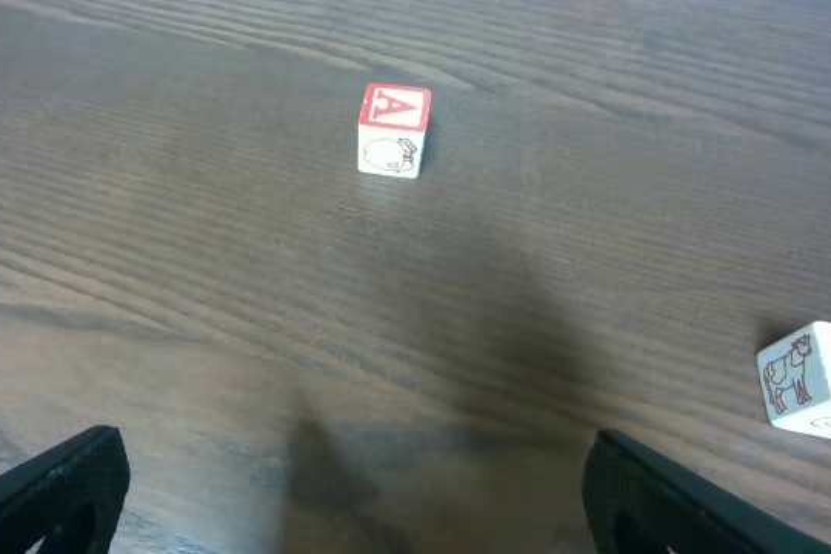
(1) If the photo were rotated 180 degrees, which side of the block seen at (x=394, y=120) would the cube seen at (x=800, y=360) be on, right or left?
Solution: left
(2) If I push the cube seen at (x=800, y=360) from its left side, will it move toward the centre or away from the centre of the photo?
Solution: away from the centre
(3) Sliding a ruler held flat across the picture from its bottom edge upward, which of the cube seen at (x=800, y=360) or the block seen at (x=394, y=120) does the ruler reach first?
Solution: the cube
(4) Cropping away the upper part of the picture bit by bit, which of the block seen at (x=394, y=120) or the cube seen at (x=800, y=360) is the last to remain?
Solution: the cube
